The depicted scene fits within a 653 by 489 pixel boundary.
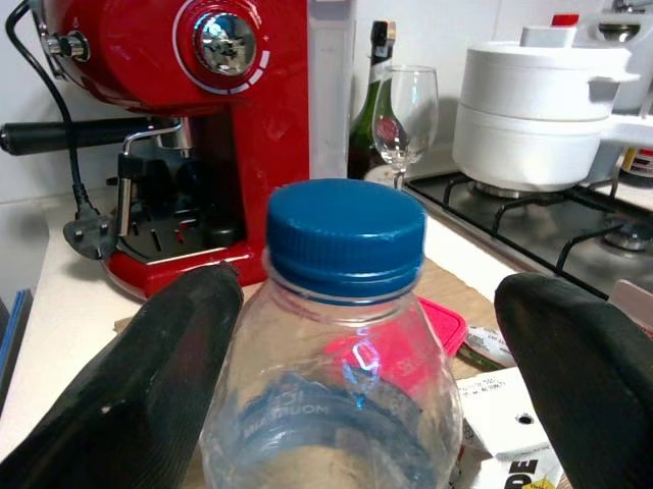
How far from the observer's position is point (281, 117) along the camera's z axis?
36.5 cm

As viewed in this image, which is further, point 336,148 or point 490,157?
point 490,157

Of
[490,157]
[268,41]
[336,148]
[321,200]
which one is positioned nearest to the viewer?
[321,200]

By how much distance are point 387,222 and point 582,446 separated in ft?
0.168

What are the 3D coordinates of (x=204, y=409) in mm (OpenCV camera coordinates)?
(-24, 32, 81)

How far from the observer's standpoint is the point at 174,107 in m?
0.329

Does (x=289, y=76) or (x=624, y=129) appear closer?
(x=289, y=76)

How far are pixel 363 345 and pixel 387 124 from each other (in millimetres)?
437

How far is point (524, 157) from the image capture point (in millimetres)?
516

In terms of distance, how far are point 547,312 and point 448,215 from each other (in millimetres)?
493

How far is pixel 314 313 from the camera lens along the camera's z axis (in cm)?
8.3

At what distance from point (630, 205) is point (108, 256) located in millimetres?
654

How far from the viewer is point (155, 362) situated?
61 mm

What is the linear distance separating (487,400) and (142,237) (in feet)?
1.171

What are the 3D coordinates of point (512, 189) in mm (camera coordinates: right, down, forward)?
(249, -75, 563)

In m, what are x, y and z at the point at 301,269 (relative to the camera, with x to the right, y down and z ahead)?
(-0.005, 0.004, 0.076)

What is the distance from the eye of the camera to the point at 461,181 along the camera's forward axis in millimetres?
587

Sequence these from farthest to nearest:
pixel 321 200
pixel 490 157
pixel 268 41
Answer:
1. pixel 490 157
2. pixel 268 41
3. pixel 321 200

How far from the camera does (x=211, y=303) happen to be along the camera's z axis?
0.082 metres

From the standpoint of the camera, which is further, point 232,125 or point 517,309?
point 232,125

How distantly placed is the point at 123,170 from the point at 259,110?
12.3 cm

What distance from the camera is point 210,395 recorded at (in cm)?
8.6

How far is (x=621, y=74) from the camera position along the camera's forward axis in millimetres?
473
